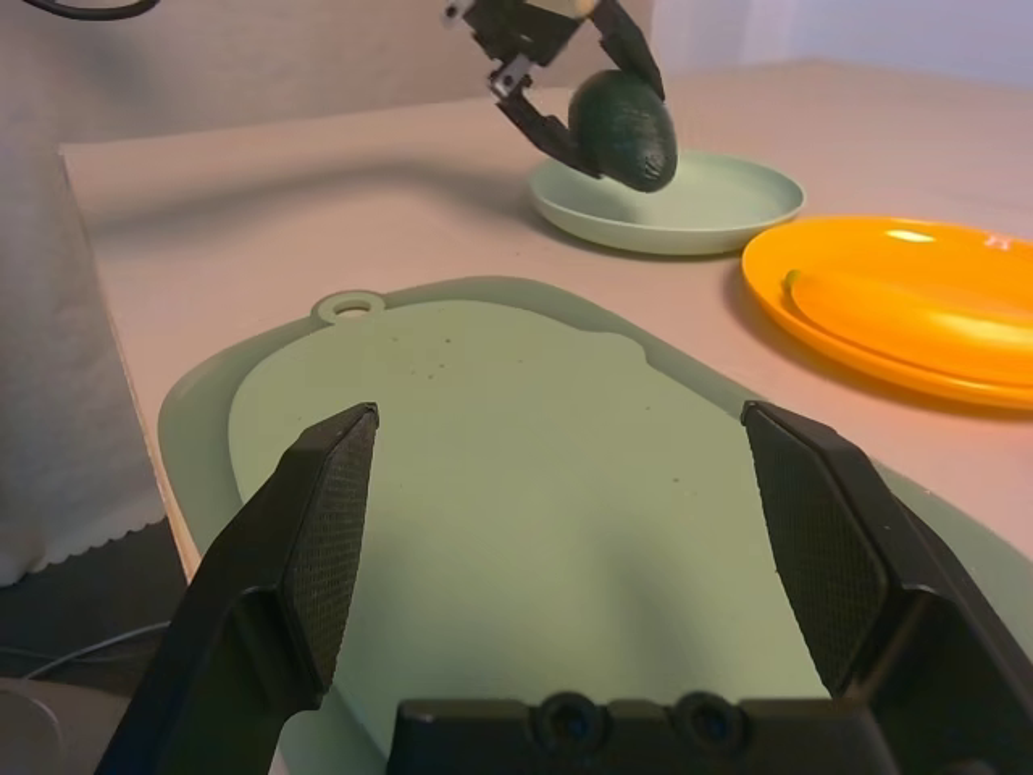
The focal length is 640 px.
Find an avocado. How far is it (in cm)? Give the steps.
Location: (622, 128)
Endpoints: (582, 85), (672, 176)
Apparent span = √((672 − 582)² + (176 − 85)²) = 128 px
Physical span ≈ 8.1 cm
Depth = focal length × physical span / apparent span = 640 × 8.1 / 128 = 40.5 cm
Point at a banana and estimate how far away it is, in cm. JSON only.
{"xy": [962, 335], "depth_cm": 27.7}
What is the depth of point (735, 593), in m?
0.19
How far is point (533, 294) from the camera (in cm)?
35.2
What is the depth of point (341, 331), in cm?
31.1
